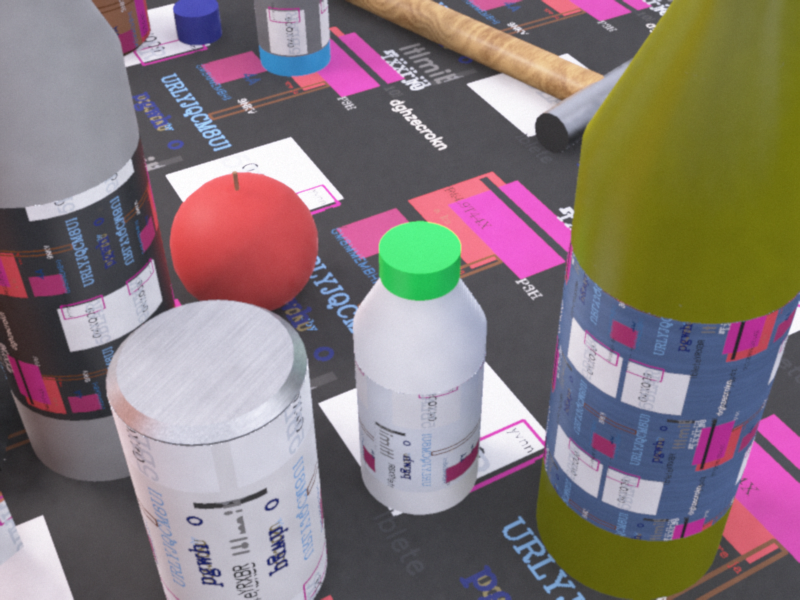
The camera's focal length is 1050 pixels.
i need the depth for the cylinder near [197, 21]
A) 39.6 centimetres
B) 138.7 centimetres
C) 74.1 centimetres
C) 74.1 centimetres

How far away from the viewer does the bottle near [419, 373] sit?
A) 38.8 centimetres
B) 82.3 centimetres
A) 38.8 centimetres

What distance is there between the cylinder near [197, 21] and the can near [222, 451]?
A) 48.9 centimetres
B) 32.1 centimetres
A) 48.9 centimetres

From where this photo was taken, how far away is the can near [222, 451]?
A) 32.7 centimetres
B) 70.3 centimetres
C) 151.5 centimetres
A) 32.7 centimetres

